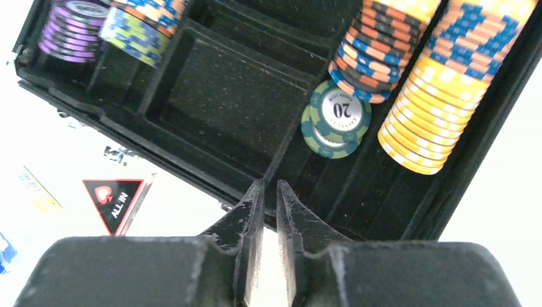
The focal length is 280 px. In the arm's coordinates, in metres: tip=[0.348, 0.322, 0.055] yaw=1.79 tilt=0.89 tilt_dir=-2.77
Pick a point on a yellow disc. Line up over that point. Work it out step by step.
Yellow disc: at (403, 102)
Where the gripper would land: (277, 179)
Error right in the picture ~ 0.072 m
Error up in the picture ~ 0.046 m
Picture right, in the arm's axes = (cos(yaw), sin(yaw)) = (cos(1.79), sin(1.79)) = (-0.217, 0.976)
Picture up, in the arm's axes = (-sin(yaw), cos(yaw)) = (-0.976, -0.217)
Move = error right * picture right + error up * picture up = 0.072 * (-0.217, 0.976) + 0.046 * (-0.976, -0.217) = (-0.061, 0.060) m
New position = tip + move = (0.348, 0.322) + (-0.061, 0.060) = (0.287, 0.382) m
Distance to move = sqrt((-0.061)**2 + 0.060**2) = 0.086 m
Already lined up (within 0.02 m)? 0.086 >= 0.02, so no
